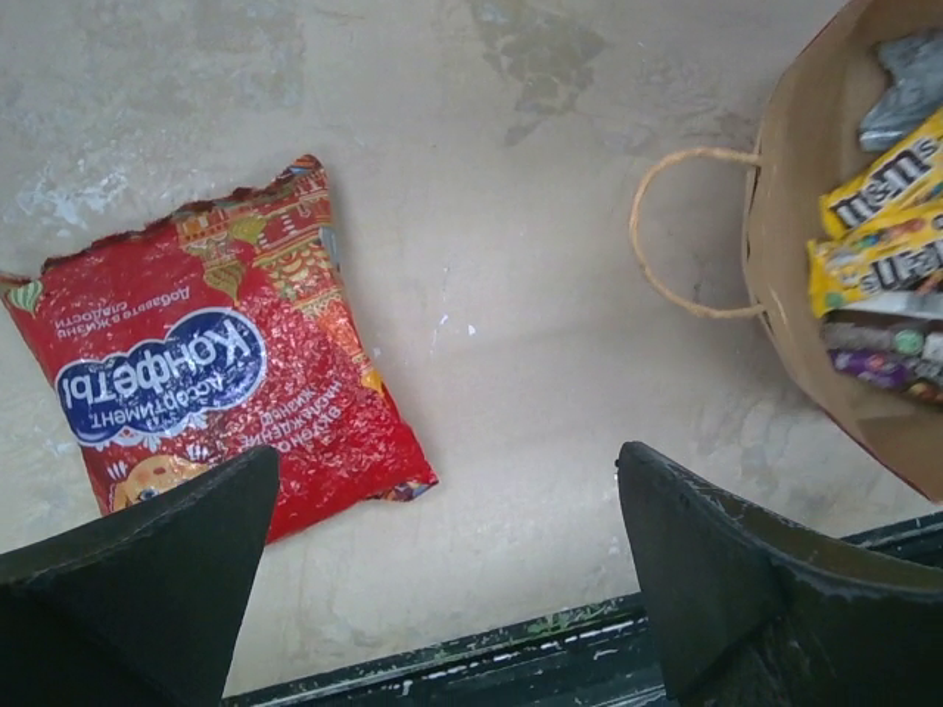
Would it be wrong to say the gripper is to the left of the silver foil packet @ 906,81 in the wrist camera image?
no
Scanning the image column by column from left to right, which do you reach first, the large red crisp packet @ 208,389 or the silver foil packet @ 906,81?
the large red crisp packet
If this image loads line by line from the top down, which of the large red crisp packet @ 208,389 or the silver foil packet @ 906,81 appears on screen first?
the silver foil packet
If arms enter from the left and right edges of the photo and the nearer arm always does the grasp, should the right arm take the paper bag @ 781,193?
yes
